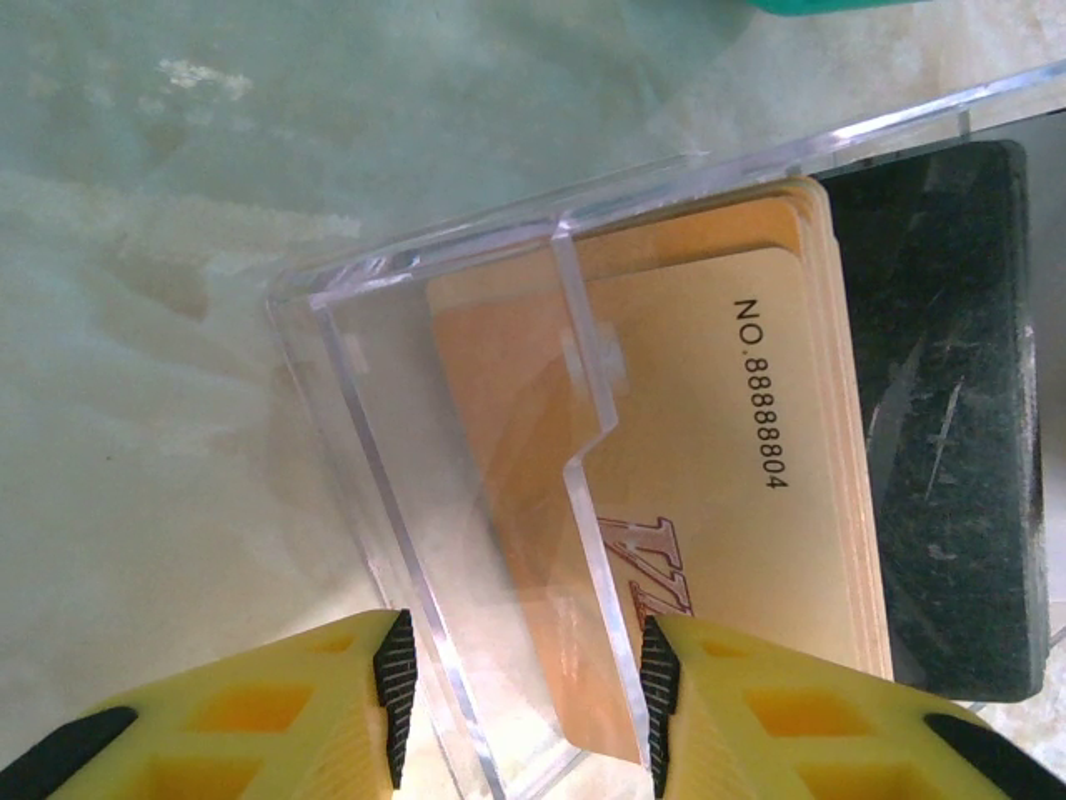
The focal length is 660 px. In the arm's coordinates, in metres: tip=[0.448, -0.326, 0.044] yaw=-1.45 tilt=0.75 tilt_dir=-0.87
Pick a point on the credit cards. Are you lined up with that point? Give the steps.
Credit cards: at (718, 499)
Where the gripper would land if it went straight down: (438, 593)
Gap right in the picture ≈ 0.020 m
Gap up in the picture ≈ 0.022 m
Picture right, in the arm's axes = (cos(yaw), sin(yaw)) = (cos(-1.45), sin(-1.45)) = (0.121, -0.993)
Picture up, in the arm's axes = (-sin(yaw), cos(yaw)) = (0.993, 0.121)
Move = gap right × picture right + gap up × picture up = 0.020 × (0.121, -0.993) + 0.022 × (0.993, 0.121) = (0.024, -0.017) m
New position = tip + move = (0.448, -0.326) + (0.024, -0.017) = (0.472, -0.343) m
Distance to move = √(0.024² + (-0.017)²) = 0.029 m
Lined up (within 0.02 m)? 0.029 ≥ 0.02, so no
